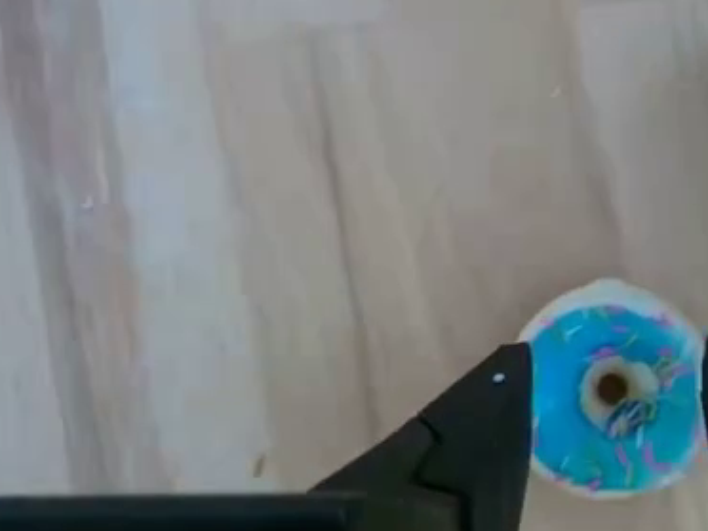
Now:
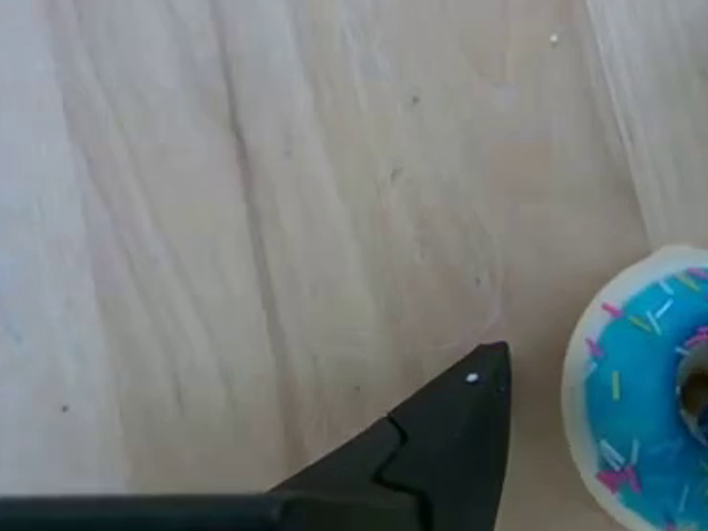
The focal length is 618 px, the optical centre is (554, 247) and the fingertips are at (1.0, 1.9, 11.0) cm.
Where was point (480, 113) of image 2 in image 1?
[500, 147]
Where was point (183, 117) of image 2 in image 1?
[294, 151]
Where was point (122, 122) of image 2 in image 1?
[255, 157]
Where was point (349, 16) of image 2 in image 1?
[407, 77]
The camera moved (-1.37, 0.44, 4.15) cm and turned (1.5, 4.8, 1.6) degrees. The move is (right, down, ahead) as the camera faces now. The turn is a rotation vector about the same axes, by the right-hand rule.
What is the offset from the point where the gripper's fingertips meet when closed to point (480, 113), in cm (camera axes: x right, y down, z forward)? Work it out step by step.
Same point in image 1: (500, 147)
Lens distortion: small
With the camera's turn undone = (500, 147) rotated by (-1.5, -4.8, -1.6) degrees = (445, 165)
Shift in y = 165 - 113 = 52 px
Pixels from centre = 165 - 247 = -82 px
Depth = (focal length * move down - pixels from centre * move ahead) / shift = (618 * 0.44 - (-82) * 4.15) / 52 = (271.92 - (-340.3)) / 52 = 612.22 / 52 = 11.8 cm
Right of the camera = (x - centre x) * depth / focal length = (480 - 554) * 11.8 / 618 = -1.4 cm
Down from the camera = (y - centre y) * depth / focal length = (113 - 247) * 11.8 / 618 = -2.6 cm
From the fingertips = (right, down, depth) - fingertips = (-1.4, -2.6, 11.8) - (1.0, 1.9, 11.0) = (-2.4, -4.5, 0.8) cm
Between the fingers? no
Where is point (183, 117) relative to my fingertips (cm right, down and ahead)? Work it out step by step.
Same point in image 1: (294, 151)
Lens distortion: small
With the camera's turn undone = (294, 151) rotated by (-1.5, -4.8, -1.6) degrees = (229, 172)
Shift in y = 172 - 117 = 55 px
Pixels from centre = 172 - 247 = -75 px
Depth = (focal length * move down - pixels from centre * move ahead) / shift = (618 * 0.44 - (-75) * 4.15) / 55 = (271.92 - (-311.25)) / 55 = 583.17 / 55 = 10.6 cm
Right of the camera = (x - centre x) * depth / focal length = (183 - 554) * 10.6 / 618 = -6.4 cm
Down from the camera = (y - centre y) * depth / focal length = (117 - 247) * 10.6 / 618 = -2.2 cm
From the fingertips = (right, down, depth) - fingertips = (-6.4, -2.2, 10.6) - (1.0, 1.9, 11.0) = (-7.4, -4.1, -0.4) cm
Between the fingers? no
